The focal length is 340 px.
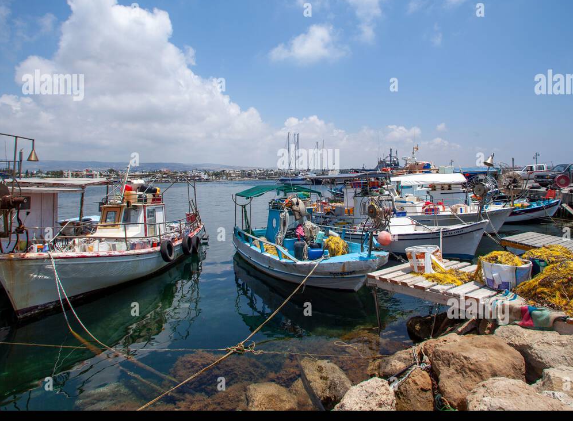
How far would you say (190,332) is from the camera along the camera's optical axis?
10698 millimetres

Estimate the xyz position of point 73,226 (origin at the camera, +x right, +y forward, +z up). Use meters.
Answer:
(-8.42, 14.12, -0.61)

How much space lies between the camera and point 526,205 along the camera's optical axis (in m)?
24.7

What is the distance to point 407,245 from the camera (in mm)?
15716

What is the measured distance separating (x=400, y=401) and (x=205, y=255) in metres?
17.3

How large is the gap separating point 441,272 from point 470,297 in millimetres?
1528

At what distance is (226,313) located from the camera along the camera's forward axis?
1217 centimetres

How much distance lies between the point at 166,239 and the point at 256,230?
512cm

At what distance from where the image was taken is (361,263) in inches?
429

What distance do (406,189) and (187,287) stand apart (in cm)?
1368

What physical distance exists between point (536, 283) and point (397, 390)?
11.5ft

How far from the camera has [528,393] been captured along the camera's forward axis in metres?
3.88

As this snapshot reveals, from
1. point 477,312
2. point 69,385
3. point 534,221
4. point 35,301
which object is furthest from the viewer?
point 534,221

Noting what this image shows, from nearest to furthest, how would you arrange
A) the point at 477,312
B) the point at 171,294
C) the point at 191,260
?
the point at 477,312 → the point at 171,294 → the point at 191,260

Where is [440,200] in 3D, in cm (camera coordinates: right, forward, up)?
(1043, 2220, 69)

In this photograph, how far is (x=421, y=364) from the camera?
19.4ft

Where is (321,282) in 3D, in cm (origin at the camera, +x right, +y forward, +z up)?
(124, 1184, -247)

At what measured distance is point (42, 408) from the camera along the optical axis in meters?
7.37

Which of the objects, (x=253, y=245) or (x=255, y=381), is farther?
(x=253, y=245)

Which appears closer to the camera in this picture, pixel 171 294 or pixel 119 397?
pixel 119 397

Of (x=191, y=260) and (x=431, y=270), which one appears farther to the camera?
(x=191, y=260)

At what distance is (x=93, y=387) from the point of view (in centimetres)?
791

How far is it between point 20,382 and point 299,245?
27.0 feet
